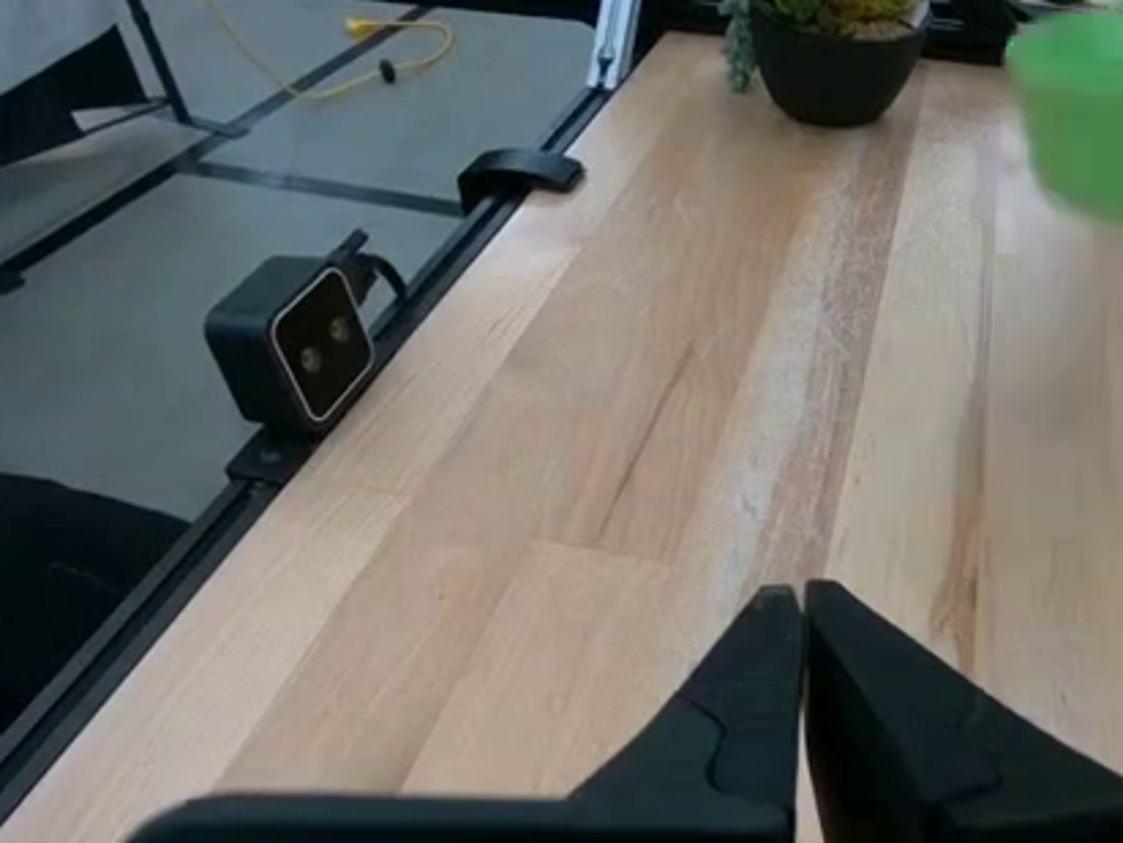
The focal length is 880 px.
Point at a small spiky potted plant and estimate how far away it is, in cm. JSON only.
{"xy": [824, 23], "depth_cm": 44.4}
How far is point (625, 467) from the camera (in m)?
0.304
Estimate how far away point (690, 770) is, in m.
0.061
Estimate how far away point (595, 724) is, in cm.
23.7
